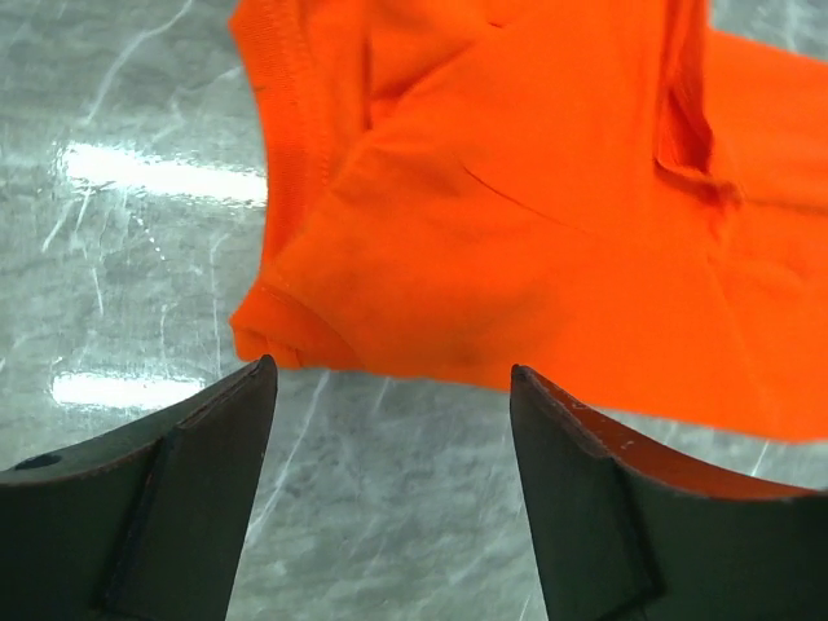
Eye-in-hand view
1. Before grasping the orange cloth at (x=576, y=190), does the gripper need to go left? Answer yes or no.
No.
2. Still short of the orange cloth after the jaws advance 4 in straight ahead? Answer yes or no.
Yes.
